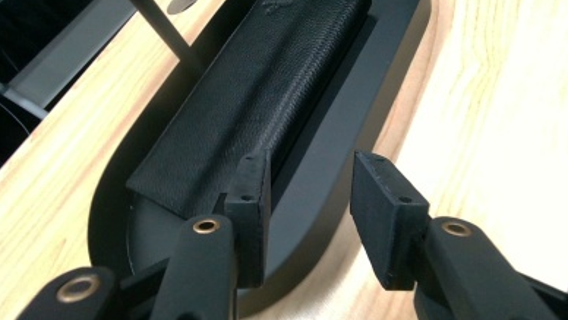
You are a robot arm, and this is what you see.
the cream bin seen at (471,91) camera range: not in view
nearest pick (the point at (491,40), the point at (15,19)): the point at (491,40)
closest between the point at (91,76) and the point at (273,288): the point at (273,288)
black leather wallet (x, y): (256,86)
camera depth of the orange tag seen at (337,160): no orange tag visible
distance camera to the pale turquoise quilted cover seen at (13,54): can't see any pale turquoise quilted cover
